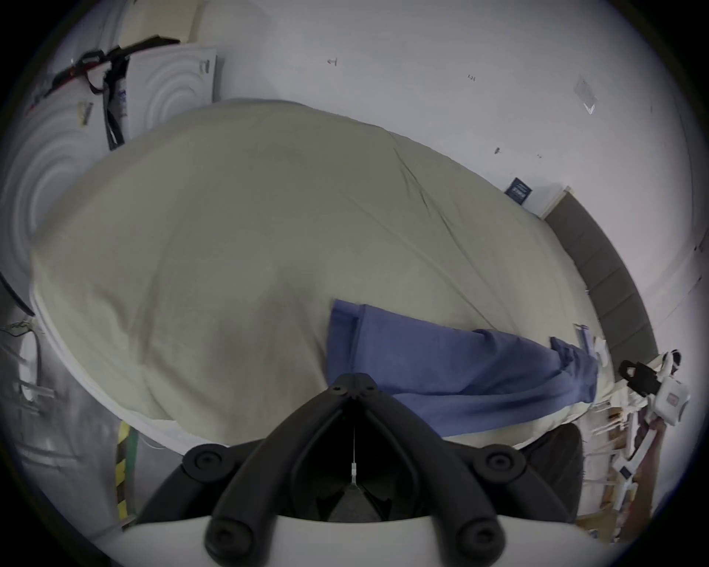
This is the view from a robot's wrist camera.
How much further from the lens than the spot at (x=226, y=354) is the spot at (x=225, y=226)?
5.6 centimetres

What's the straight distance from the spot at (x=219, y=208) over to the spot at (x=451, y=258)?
34.7 centimetres

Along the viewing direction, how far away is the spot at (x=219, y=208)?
21.4 centimetres

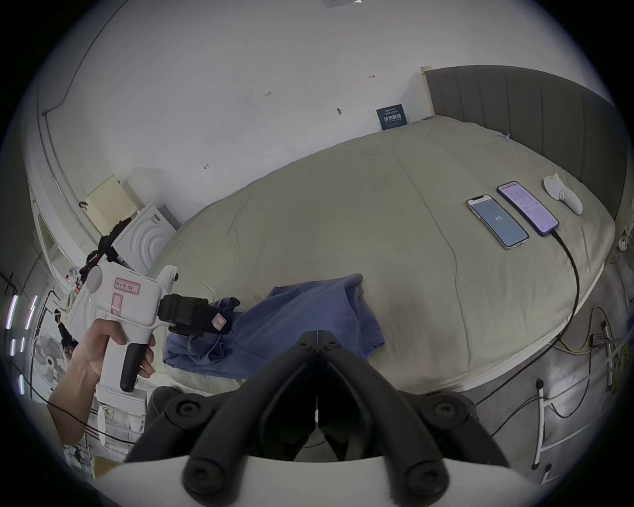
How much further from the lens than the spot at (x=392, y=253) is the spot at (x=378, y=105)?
56.1 centimetres

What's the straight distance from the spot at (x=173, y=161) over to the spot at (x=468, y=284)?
175.6 centimetres

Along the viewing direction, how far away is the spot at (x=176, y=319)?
22.0 centimetres

